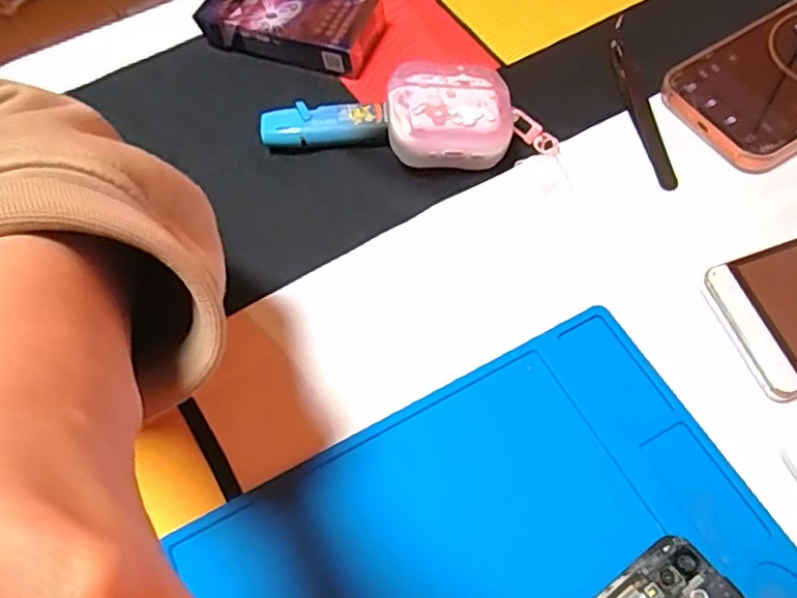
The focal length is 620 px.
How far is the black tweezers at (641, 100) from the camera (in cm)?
35.4
